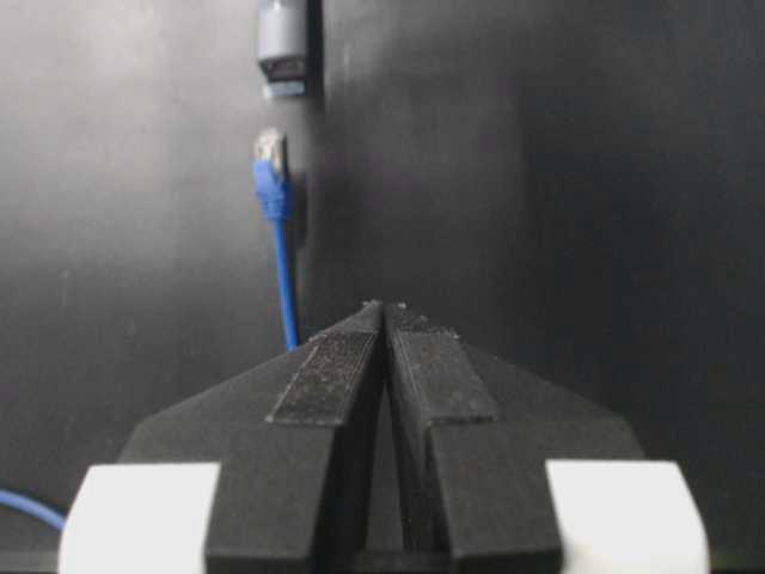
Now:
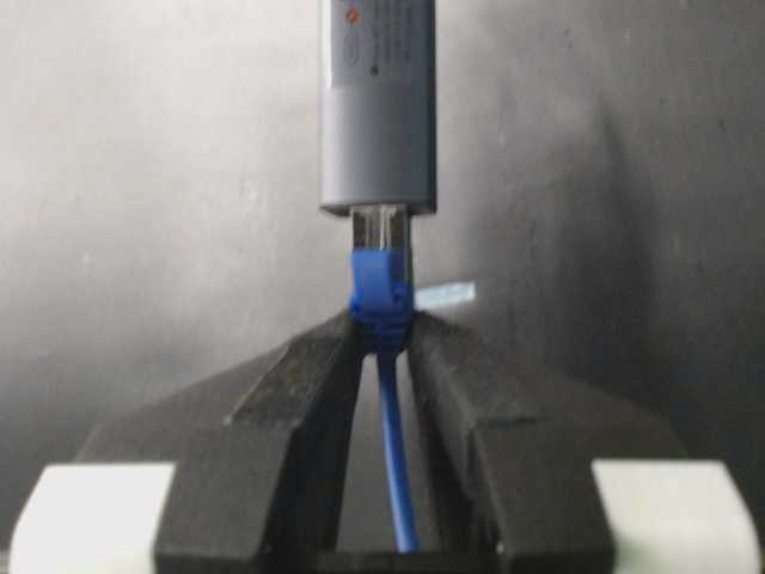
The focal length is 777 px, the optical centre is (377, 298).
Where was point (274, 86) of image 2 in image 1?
out of view
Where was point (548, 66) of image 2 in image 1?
out of view
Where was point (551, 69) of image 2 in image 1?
out of view
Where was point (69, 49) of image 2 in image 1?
out of view
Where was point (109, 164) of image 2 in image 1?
out of view
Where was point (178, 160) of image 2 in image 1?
out of view
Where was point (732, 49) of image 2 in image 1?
out of view
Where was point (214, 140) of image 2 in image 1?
out of view
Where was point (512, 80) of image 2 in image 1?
out of view
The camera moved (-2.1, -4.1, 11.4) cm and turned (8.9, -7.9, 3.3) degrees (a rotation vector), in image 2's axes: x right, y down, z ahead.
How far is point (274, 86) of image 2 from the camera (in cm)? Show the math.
Same point in image 1: out of view, so can't triangulate
Estimated depth ≈ 28.4 cm
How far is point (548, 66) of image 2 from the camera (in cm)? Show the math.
Same point in image 1: out of view, so can't triangulate
Estimated depth ≈ 26.4 cm
